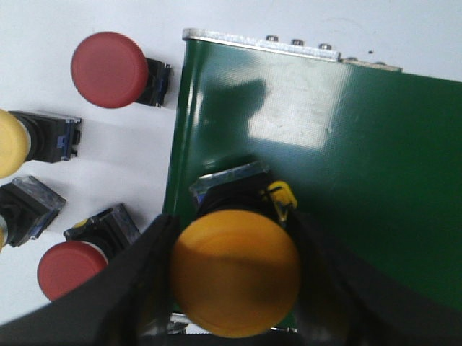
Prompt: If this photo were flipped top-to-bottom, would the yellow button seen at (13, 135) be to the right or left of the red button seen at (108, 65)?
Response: left

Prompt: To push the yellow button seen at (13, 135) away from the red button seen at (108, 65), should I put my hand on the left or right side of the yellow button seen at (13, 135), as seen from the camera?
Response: right

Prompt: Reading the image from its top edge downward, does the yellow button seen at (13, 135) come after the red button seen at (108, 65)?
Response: yes

